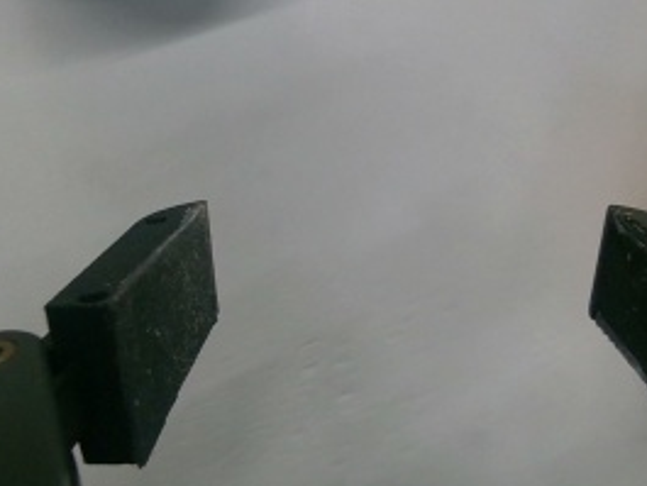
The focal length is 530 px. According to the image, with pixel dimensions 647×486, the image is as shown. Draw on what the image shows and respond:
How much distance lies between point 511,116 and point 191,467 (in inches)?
6.16

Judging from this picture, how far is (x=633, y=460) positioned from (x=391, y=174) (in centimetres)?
11.3

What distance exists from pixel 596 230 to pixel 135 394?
0.15 meters

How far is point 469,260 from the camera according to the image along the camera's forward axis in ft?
0.54

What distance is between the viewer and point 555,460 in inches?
5.55

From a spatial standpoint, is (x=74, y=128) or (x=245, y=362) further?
(x=74, y=128)

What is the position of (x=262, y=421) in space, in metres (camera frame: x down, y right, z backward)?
(0.048, -0.016, -0.144)

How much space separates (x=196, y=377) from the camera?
148mm

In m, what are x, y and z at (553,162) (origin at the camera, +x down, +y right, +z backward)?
(-0.029, 0.082, -0.183)

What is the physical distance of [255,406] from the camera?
145mm

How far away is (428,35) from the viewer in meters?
0.21

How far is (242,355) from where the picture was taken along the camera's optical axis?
151 millimetres

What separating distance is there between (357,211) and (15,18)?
143 mm

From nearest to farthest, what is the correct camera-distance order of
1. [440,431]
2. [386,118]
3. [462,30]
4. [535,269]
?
1. [440,431]
2. [535,269]
3. [386,118]
4. [462,30]

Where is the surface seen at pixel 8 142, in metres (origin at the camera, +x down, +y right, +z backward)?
(-0.032, -0.100, -0.178)

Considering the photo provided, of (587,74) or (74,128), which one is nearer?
(74,128)

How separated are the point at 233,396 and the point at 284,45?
12.8 cm

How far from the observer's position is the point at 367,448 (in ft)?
0.46

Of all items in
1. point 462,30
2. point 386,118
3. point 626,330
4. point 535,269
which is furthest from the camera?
point 462,30

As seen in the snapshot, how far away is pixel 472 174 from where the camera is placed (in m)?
0.18

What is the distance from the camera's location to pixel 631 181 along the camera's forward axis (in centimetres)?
18.1

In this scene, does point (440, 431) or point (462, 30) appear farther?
point (462, 30)

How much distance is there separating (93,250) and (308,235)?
0.209 ft
